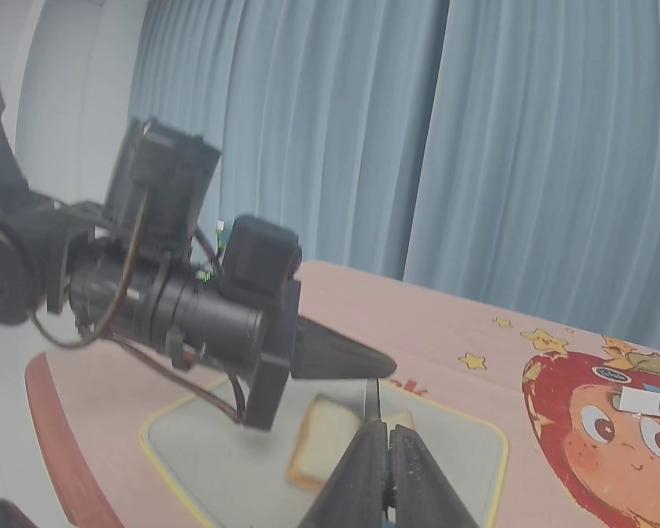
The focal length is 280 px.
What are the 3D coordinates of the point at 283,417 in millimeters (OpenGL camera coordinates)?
(-44, -128, -221)

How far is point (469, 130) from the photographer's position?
87.6 cm

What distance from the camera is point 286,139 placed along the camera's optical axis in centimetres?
136.9

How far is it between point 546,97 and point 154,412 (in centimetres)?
121.9

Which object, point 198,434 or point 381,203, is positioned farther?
point 381,203

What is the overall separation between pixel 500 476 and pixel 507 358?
0.198 m

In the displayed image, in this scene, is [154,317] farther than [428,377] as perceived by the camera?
No

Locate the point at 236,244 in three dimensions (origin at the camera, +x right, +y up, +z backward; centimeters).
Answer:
(-4.9, 1.0, -14.7)

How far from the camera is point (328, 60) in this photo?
1.136m

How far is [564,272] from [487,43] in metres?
0.900

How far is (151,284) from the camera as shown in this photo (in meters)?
0.145

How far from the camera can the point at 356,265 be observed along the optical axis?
1.221 m

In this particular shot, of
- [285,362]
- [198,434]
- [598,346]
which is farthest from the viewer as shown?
[598,346]

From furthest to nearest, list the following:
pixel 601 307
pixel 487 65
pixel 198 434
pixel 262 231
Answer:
pixel 487 65 > pixel 601 307 > pixel 198 434 > pixel 262 231

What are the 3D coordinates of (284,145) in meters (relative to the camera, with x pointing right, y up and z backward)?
(-0.241, 0.594, -1.381)

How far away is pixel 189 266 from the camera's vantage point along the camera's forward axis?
16.0cm

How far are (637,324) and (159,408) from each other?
1306mm

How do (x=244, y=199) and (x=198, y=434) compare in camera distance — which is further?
(x=244, y=199)

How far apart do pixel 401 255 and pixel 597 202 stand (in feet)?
2.466

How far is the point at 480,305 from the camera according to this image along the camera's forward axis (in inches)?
19.05

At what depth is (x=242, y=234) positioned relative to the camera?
146mm

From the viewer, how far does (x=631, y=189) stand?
22.55 inches

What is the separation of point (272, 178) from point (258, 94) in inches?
19.02
